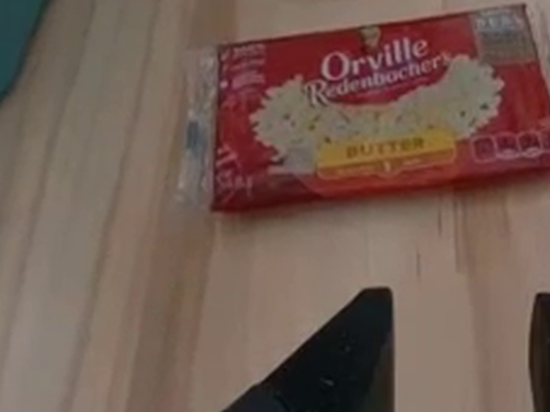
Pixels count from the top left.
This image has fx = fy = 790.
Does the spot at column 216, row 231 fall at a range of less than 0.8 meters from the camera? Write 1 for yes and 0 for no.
1
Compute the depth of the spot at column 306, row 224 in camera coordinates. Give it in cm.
34.8 centimeters
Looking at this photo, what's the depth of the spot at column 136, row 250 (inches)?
14.2 inches
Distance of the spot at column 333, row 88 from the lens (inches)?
14.7 inches
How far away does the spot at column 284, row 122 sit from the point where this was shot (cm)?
36.9 centimeters
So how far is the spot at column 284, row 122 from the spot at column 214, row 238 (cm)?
6.3 centimeters
